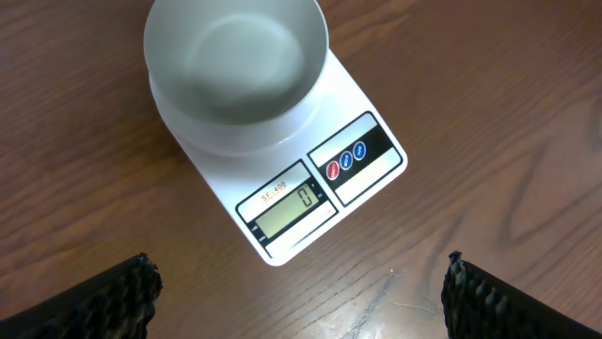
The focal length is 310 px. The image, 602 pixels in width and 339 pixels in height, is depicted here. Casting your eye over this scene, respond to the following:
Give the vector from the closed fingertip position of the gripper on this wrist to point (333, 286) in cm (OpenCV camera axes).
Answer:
(2.6, 6.6, 16.6)

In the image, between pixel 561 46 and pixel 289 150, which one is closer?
pixel 289 150

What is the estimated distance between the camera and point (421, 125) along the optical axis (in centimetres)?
28.8

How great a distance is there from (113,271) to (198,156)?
0.568 ft

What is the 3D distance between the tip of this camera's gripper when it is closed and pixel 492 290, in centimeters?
5.2

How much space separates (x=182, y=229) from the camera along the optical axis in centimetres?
25.9

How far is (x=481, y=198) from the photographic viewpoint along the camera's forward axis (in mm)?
283

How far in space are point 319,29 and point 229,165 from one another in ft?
0.401

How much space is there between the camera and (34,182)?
0.255 meters

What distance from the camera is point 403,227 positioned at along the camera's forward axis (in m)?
0.273

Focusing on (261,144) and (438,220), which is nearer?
(261,144)

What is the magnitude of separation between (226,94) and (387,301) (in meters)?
0.219

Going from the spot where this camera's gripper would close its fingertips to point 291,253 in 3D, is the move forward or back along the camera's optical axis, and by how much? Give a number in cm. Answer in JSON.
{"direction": "forward", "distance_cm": 15.3}

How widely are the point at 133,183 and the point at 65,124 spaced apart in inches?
3.12

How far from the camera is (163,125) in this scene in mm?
269

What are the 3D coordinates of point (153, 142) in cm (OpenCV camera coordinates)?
(-13.1, -2.4, 26.7)

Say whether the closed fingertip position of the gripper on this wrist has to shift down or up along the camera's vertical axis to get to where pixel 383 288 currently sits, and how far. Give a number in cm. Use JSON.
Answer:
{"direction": "down", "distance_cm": 6.9}

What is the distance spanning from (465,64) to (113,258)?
0.368 meters

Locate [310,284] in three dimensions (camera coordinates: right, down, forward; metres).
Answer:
(0.006, 0.098, 0.260)

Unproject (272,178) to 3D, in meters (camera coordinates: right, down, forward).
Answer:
(-0.025, 0.007, 0.249)

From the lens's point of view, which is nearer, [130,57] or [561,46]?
[130,57]

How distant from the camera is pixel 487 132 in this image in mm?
292

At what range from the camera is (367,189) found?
0.260 metres

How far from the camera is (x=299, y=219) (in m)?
0.251

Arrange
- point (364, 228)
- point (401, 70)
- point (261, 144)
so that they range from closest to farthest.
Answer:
point (261, 144)
point (364, 228)
point (401, 70)

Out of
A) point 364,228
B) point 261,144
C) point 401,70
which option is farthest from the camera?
point 401,70

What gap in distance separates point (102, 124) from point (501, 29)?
15.55 inches
